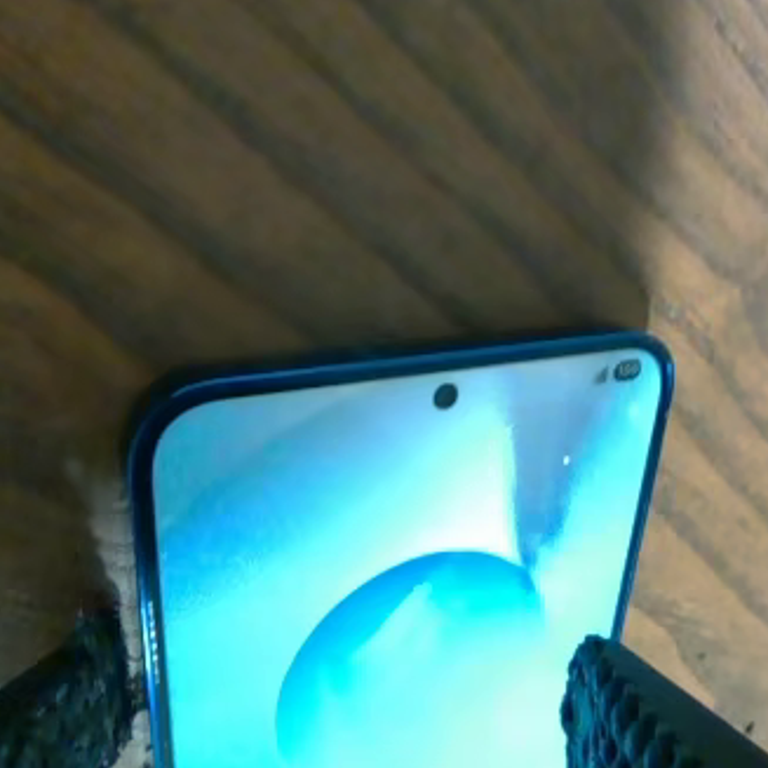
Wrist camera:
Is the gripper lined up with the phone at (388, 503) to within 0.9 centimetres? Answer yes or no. No
